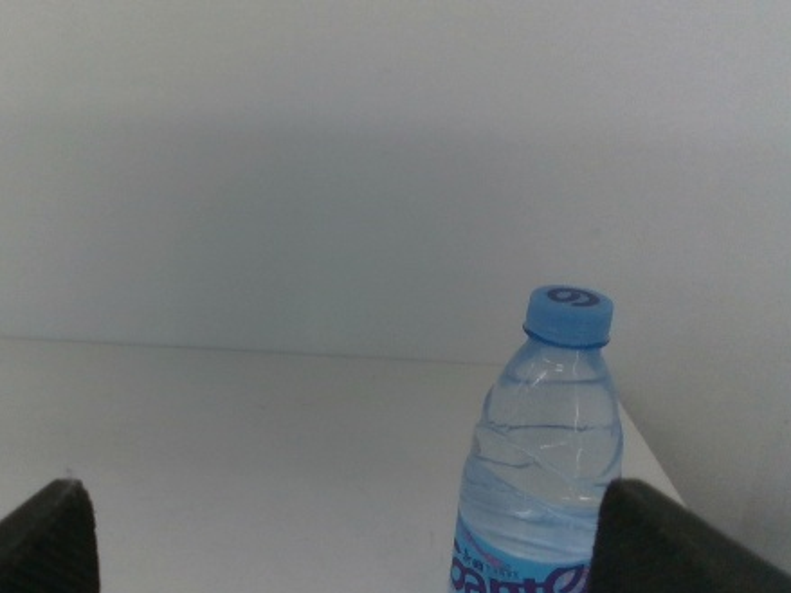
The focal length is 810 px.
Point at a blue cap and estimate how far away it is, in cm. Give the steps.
Pixel: (568, 312)
Endpoints: (529, 310), (609, 323)
Apparent size = √((609 - 529)² + (323 - 310)²) = 81 px
Actual size ≈ 2.9 cm
Depth = focal length · actual size / apparent size = 810 · 2.9 / 81 = 29.0 cm
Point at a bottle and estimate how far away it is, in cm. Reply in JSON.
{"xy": [545, 458], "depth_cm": 32.3}
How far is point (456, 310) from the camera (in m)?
0.633
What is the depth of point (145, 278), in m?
0.636
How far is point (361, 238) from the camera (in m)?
0.614
